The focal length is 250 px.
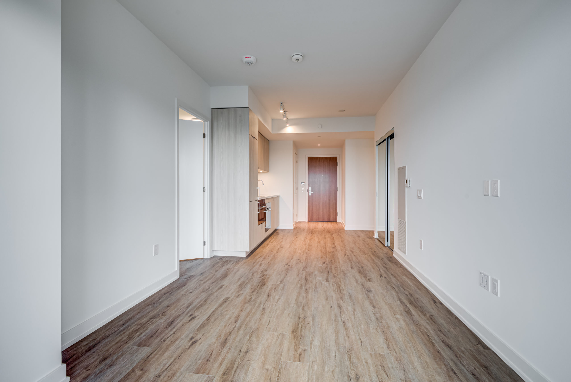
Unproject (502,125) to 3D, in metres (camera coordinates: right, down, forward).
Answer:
(1.38, -0.42, 1.60)

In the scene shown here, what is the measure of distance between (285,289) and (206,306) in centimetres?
82

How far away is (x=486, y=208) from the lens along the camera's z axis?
1746 mm

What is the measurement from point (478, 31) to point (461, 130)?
0.70 m

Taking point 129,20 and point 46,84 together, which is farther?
point 129,20

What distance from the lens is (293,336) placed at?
181 cm

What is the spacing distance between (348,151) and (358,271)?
3.76 meters

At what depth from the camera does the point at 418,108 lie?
2.93m

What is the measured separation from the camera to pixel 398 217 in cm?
376

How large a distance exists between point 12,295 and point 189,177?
8.67 ft

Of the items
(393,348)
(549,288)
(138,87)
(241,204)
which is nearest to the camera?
(549,288)

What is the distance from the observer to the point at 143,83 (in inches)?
94.9

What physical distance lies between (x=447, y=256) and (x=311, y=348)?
1.50 m

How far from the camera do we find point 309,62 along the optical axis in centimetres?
306

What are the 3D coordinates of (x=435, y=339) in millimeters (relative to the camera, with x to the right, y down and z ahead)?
(1049, 1039, 1750)

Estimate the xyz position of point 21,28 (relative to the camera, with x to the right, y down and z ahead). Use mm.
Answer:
(-1291, -798, 1228)

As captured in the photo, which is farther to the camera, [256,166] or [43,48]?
[256,166]

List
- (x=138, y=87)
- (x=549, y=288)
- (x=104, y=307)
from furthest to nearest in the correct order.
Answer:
(x=138, y=87) → (x=104, y=307) → (x=549, y=288)

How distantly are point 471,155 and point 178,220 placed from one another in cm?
294

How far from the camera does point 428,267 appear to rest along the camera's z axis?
268cm

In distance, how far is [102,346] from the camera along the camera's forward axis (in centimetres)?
169

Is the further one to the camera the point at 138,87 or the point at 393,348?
the point at 138,87

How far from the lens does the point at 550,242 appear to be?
4.14 feet
